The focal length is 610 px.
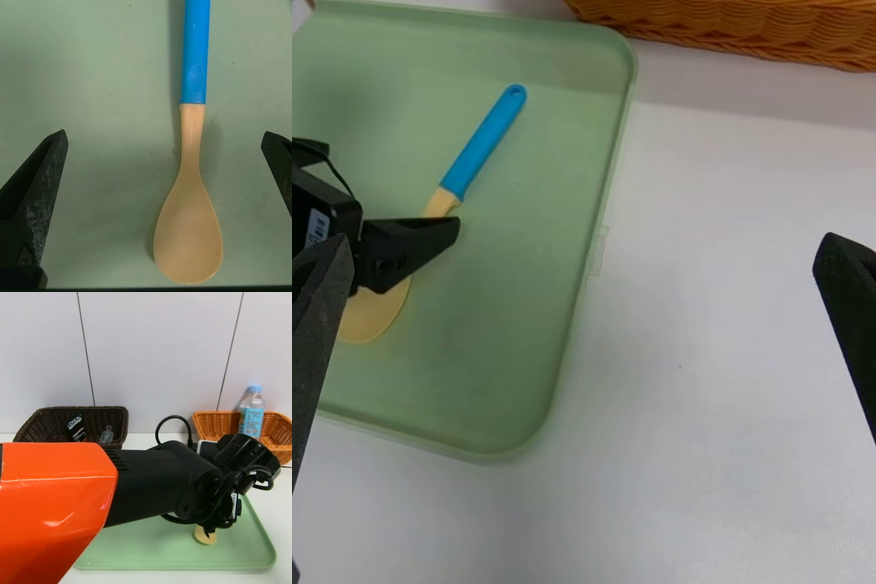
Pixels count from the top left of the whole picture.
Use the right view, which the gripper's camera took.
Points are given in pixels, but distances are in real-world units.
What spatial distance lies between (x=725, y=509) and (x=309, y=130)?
1.089ft

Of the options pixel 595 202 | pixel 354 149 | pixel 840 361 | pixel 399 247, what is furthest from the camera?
pixel 354 149

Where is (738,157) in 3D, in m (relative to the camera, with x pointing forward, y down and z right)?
(0.354, -0.077, 0.087)

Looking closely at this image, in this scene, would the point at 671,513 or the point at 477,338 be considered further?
the point at 477,338

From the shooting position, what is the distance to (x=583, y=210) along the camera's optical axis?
0.35 meters

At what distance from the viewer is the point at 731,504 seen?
0.966 feet

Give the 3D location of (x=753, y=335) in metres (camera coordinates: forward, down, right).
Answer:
(0.320, 0.022, 0.086)

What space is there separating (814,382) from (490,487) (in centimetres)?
16.9

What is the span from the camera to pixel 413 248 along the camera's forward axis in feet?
0.90

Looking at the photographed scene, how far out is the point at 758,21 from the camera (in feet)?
1.10

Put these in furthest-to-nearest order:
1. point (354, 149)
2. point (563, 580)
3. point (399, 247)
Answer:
point (354, 149), point (563, 580), point (399, 247)

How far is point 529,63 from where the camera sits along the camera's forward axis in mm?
383

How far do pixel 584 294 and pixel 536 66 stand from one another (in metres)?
0.16

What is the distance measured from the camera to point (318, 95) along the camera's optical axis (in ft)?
1.27

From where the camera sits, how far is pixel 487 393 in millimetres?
317

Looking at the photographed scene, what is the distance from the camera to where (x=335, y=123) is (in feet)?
1.25

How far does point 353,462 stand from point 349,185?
0.17 meters

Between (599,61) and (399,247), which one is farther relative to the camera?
(599,61)

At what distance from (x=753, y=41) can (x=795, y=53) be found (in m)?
0.03

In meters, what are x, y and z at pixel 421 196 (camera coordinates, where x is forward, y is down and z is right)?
(0.358, -0.058, -0.098)

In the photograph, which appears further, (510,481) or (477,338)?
(477,338)

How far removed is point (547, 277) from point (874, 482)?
0.19 meters

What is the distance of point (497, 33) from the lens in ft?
1.29
